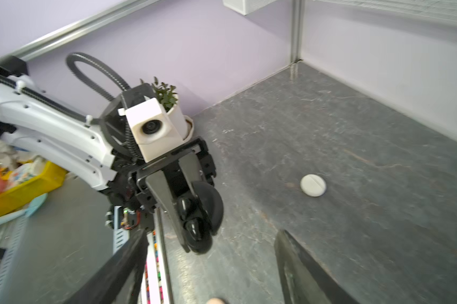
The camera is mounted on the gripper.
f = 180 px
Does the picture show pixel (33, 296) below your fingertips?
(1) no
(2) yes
(2) yes

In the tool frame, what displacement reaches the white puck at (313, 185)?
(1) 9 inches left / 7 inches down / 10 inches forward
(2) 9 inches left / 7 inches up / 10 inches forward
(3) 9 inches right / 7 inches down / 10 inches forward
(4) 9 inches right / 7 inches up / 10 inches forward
(3) 9 inches right / 7 inches down / 10 inches forward

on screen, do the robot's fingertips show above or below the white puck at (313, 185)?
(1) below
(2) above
(1) below

